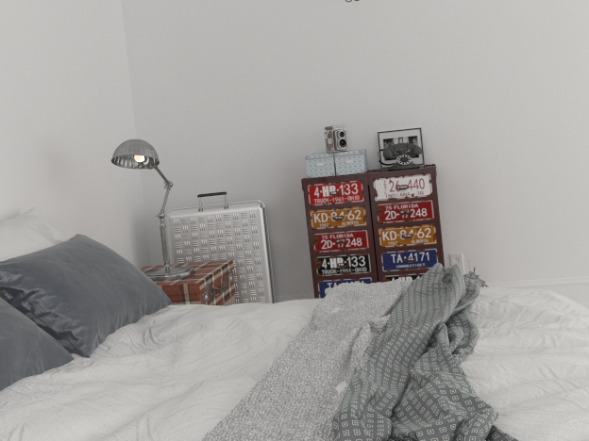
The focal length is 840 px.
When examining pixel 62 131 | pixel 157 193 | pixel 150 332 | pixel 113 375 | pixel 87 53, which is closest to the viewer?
pixel 113 375

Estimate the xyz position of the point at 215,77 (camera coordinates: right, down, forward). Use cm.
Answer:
(-49, -88, 510)

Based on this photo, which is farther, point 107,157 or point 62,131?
point 107,157

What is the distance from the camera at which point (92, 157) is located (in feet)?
14.9

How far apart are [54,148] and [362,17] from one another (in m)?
1.98

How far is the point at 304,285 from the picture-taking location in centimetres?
516

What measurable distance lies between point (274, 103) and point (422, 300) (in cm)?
235

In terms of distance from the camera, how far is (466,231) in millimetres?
4954

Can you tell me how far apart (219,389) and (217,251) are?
2.72 metres

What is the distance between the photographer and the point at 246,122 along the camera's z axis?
201 inches

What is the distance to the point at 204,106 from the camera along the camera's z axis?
16.8 feet

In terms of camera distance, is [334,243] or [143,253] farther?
[143,253]

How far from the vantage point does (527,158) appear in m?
4.84

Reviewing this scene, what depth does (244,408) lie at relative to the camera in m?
2.01

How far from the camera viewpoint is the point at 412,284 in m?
3.23

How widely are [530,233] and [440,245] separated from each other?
585 millimetres

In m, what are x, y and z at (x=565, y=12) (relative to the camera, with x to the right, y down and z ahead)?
(1.53, -1.17, 4.71)

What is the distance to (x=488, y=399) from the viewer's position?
2085 mm

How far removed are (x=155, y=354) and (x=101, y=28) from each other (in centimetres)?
268

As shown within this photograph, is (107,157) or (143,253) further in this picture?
(143,253)

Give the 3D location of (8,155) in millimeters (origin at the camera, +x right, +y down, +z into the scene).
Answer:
(-1269, -286, 3652)

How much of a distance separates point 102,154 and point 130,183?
0.43 m

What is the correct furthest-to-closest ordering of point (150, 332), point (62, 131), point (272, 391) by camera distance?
point (62, 131)
point (150, 332)
point (272, 391)
